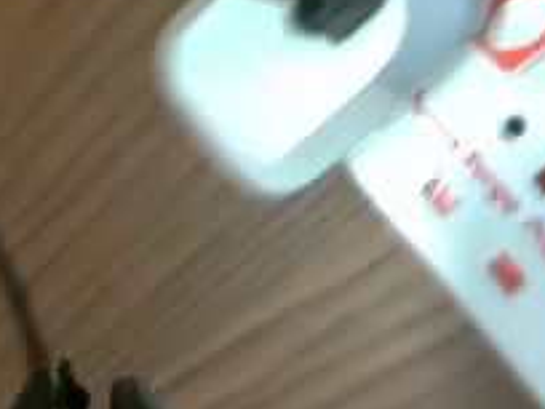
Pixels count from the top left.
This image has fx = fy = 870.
The estimated depth of the spot at (495, 255) from the camera is 21.4 cm.
The estimated depth of the white adapter at (297, 49) from the camera is 18.8 cm.
The spot at (418, 1) lies at roughly 17.9 cm from the camera.
Along the camera's viewing axis, the spot at (327, 54) is 18.5 cm out.
The spot at (495, 255) and the white adapter at (297, 49) are 6.8 cm apart.
Of the two, the spot at (516, 290) and the spot at (361, 225), the farther is the spot at (361, 225).
